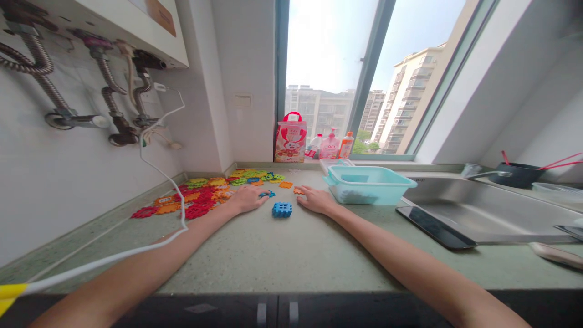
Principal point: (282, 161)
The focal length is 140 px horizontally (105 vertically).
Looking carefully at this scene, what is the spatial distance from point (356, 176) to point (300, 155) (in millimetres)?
308

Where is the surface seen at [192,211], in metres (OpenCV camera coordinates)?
(-0.266, 0.195, 0.416)

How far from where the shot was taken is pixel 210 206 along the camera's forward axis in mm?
447

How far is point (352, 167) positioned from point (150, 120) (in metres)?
0.723

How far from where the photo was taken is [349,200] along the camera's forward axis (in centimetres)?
46.6

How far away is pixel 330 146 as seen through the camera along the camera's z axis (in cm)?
78.0

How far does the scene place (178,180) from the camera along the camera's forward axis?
60.4cm

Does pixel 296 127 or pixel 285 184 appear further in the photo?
pixel 296 127

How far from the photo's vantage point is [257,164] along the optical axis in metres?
0.793

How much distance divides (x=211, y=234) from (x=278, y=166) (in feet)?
1.693

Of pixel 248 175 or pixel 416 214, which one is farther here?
pixel 248 175

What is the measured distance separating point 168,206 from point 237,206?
24.4cm

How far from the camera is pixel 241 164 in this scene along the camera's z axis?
78.5 centimetres

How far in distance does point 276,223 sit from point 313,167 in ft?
1.515

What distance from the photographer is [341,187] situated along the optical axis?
17.86 inches

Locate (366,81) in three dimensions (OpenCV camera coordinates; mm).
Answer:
(420, -532, 703)

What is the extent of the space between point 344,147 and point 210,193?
72.9 centimetres

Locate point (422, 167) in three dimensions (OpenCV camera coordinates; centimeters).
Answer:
(87.6, 4.1, 87.7)

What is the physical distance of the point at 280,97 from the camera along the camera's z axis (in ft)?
2.397

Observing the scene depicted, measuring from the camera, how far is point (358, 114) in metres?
0.769
